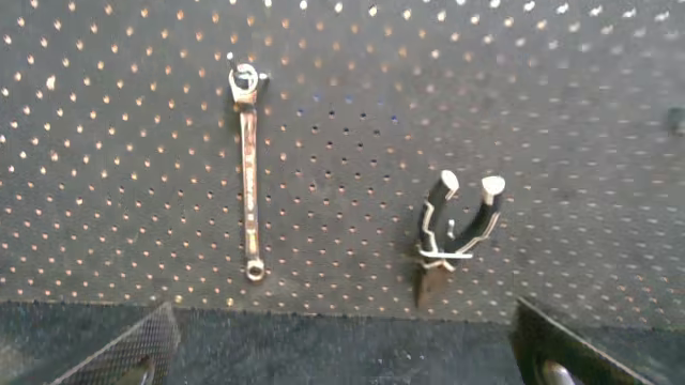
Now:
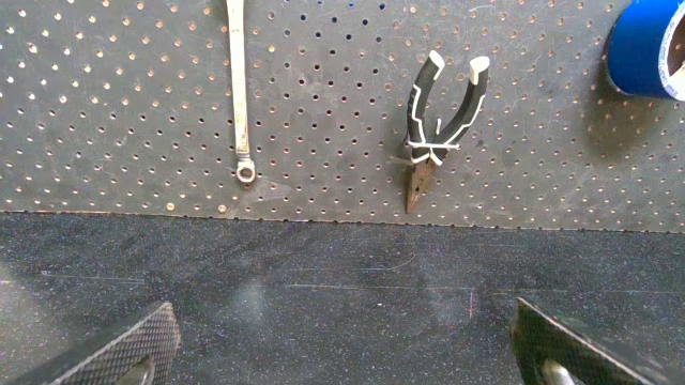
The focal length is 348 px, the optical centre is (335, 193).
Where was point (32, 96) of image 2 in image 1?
[50, 198]
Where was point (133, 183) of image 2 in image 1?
[142, 277]
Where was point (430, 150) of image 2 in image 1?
[443, 259]
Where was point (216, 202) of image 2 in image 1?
[224, 296]
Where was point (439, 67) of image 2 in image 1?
[451, 188]
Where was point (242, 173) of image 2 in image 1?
[251, 271]
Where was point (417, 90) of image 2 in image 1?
[430, 207]
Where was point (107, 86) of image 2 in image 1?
[122, 188]
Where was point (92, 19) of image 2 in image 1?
[111, 131]
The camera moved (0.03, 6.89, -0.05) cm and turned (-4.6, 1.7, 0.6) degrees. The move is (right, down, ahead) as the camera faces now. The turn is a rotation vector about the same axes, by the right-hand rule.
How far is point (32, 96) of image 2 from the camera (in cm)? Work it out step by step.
Same point in image 1: (50, 198)
Lens distortion: small
Without the rotation = (50, 198) rotated by (4.6, -1.7, -0.6) degrees = (32, 173)
Disparity in y = 173 - 96 = 77 px
Pixels from centre = 173 - 193 = -20 px
Depth = (focal length * move down - pixels from centre * move ahead) / disparity = (348 * 6.89 - (-20) * (-0.05)) / 77 = (2397.72 - 1) / 77 = 2396.72 / 77 = 31.1 cm
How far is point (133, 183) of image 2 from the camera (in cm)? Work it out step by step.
Same point in image 1: (142, 277)
Lens distortion: small
Without the rotation = (142, 277) rotated by (4.6, -1.7, -0.6) degrees = (132, 251)
Disparity in y = 251 - 183 = 68 px
Pixels from centre = 251 - 193 = 58 px
Depth = (focal length * move down - pixels from centre * move ahead) / disparity = (348 * 6.89 - 58 * (-0.05)) / 68 = (2397.72 - (-2.9)) / 68 = 2400.62 / 68 = 35.3 cm
